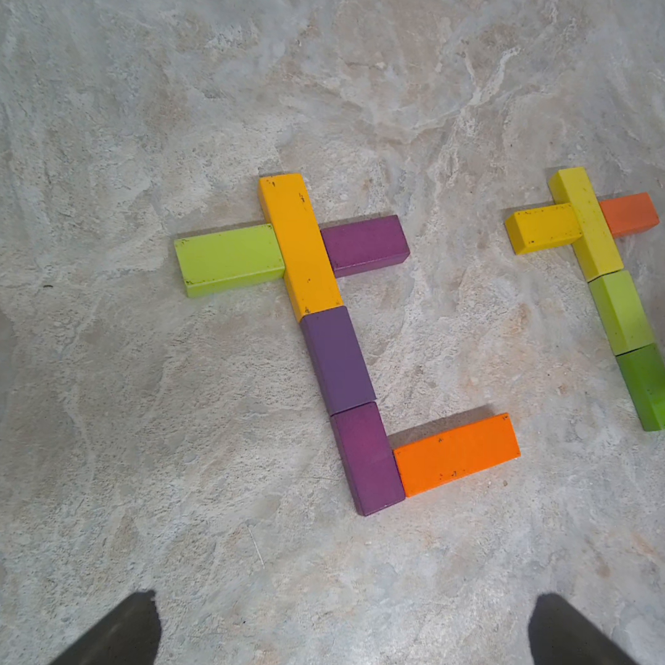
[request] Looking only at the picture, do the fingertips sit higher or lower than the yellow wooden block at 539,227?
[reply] Lower.
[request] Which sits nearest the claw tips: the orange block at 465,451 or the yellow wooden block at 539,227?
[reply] The orange block.
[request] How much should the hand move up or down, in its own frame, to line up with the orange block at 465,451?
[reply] 7.1 cm down.
